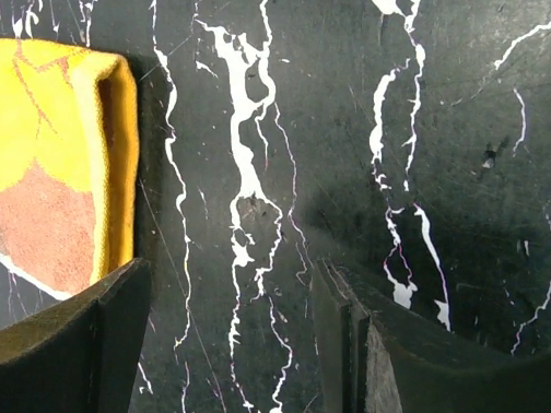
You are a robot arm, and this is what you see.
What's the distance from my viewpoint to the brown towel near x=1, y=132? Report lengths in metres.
about 0.253 metres
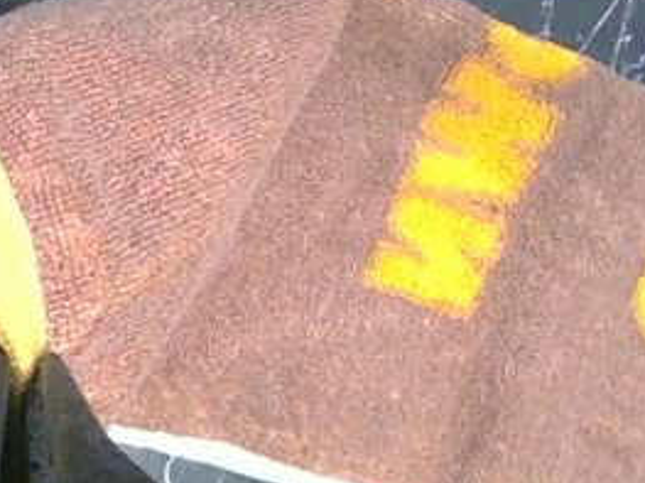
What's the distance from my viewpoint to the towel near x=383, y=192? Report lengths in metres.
about 0.284 metres
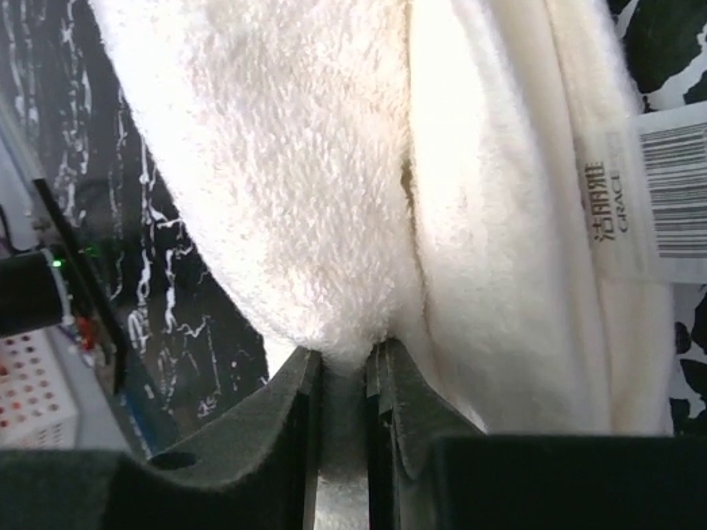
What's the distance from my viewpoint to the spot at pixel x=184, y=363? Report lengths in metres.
about 0.337 metres
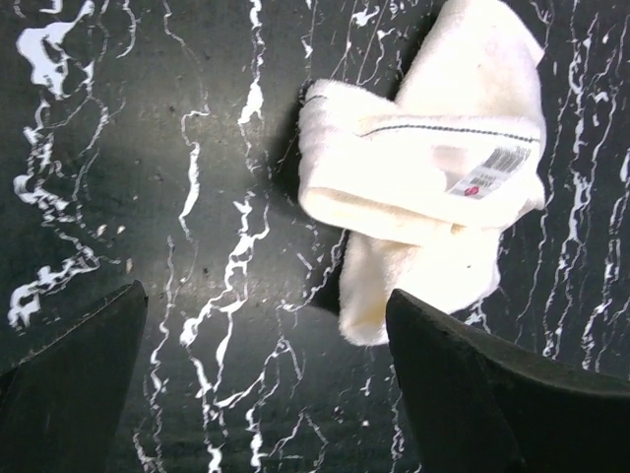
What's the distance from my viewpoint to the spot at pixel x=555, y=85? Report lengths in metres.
about 0.383 metres
